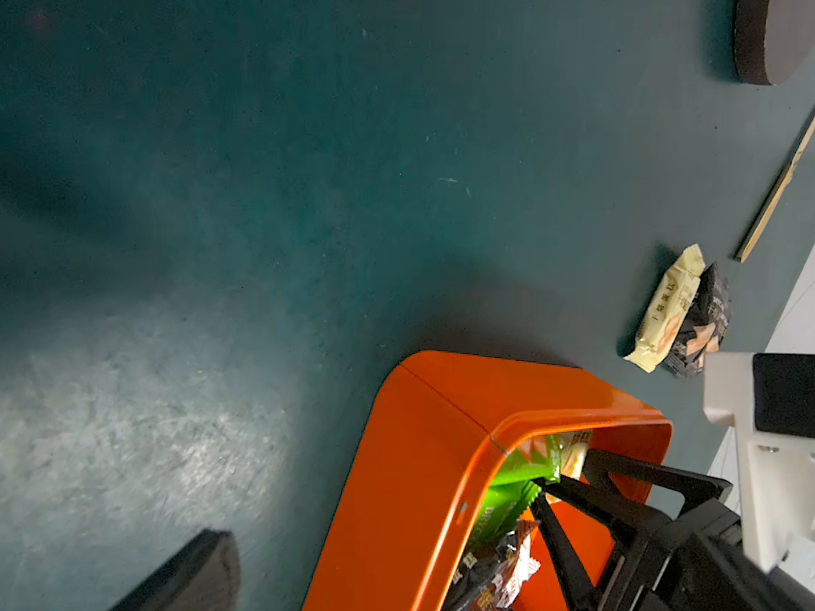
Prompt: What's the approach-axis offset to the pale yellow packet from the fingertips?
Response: 0.232m

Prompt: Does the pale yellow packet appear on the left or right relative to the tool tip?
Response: right

